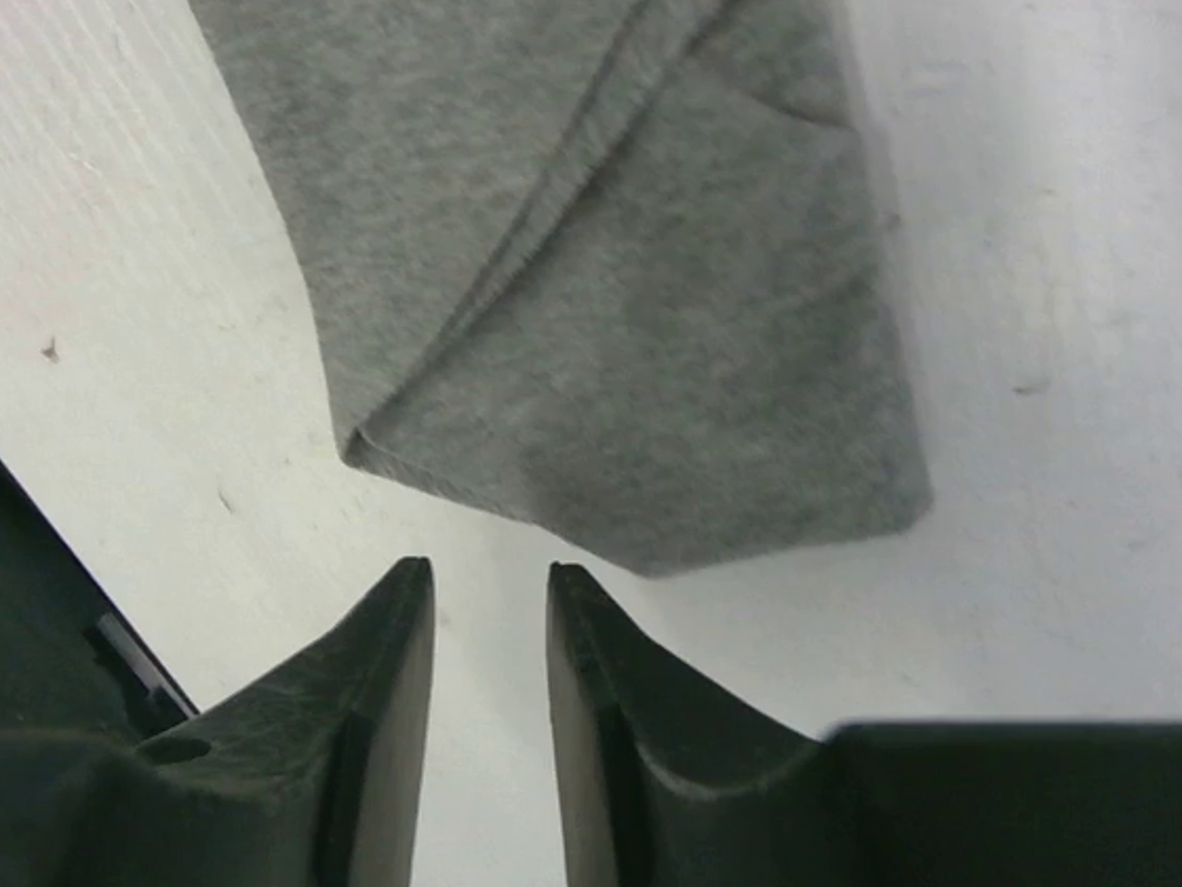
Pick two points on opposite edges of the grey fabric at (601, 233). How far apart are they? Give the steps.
True span: about 9.3 cm
Opposite edges: (310, 291), (864, 181)
Span in the image = sqrt((864 - 310)^2 + (291 - 181)^2) = 565 px
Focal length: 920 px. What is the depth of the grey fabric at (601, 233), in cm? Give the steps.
Distance = focal length * true span / span in the image = 920 * 9.3 / 565 = 15.1 cm
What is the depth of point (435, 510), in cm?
19.8
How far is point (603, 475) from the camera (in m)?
0.172
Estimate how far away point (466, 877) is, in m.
0.280
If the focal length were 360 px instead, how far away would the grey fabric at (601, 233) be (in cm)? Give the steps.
Distance = focal length * true span / span in the image = 360 * 9.3 / 565 = 5.9 cm
